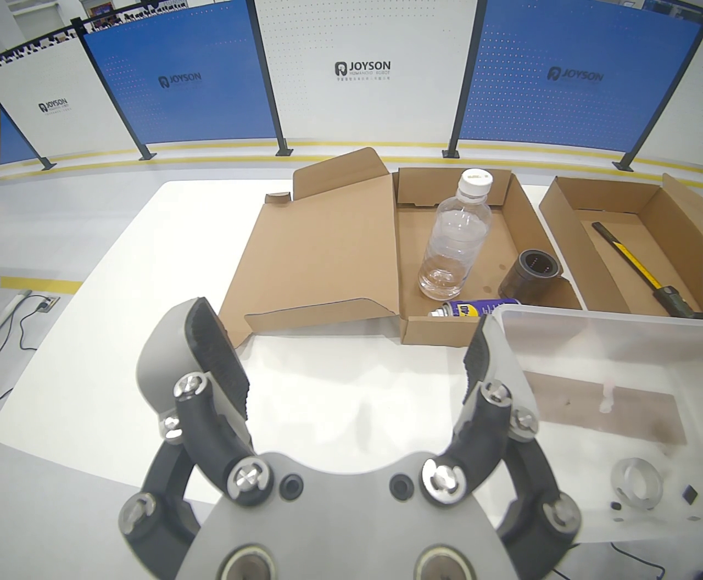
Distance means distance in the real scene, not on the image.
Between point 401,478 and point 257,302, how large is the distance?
36.3 centimetres

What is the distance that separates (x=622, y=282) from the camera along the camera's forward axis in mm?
390

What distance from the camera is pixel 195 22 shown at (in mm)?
1681

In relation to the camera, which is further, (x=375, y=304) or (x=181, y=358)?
(x=375, y=304)

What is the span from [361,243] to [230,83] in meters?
2.484

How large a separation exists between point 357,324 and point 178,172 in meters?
2.772

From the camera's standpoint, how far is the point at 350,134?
2.214m

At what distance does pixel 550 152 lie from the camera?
2.056 m

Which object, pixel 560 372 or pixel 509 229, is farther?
pixel 509 229

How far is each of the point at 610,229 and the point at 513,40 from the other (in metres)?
2.001

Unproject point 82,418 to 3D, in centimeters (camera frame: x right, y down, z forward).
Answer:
(-35.3, 15.6, 32.4)

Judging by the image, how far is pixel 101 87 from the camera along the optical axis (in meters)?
2.057

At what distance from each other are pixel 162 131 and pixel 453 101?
2.606 meters

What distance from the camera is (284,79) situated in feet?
6.361

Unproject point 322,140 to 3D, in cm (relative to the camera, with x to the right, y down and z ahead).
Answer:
(-21.2, -142.5, 228.6)

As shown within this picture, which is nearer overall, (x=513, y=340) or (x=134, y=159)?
(x=513, y=340)

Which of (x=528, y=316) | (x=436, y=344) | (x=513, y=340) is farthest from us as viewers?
(x=436, y=344)

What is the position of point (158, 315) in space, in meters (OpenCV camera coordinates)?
(-0.301, 0.023, 0.412)

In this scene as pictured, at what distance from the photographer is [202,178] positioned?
221.5cm

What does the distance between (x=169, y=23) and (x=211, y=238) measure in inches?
95.57

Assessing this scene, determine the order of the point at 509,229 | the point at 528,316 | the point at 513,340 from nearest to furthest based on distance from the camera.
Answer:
the point at 528,316 → the point at 513,340 → the point at 509,229

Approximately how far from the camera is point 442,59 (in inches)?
67.20

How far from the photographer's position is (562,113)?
181.4 centimetres
